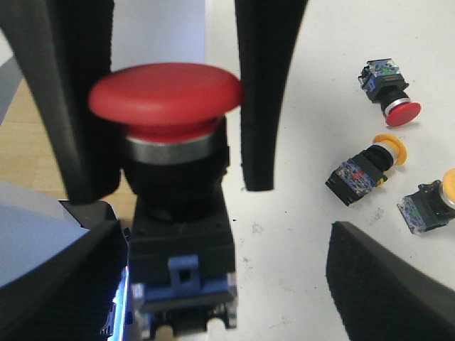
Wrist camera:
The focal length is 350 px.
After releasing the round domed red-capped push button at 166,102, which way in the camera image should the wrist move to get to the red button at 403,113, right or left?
right
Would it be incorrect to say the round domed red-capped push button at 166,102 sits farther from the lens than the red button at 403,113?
yes
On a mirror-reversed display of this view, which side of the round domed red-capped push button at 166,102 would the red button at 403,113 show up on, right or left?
left
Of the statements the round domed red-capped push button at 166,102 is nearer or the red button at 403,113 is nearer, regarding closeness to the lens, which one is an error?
the red button is nearer
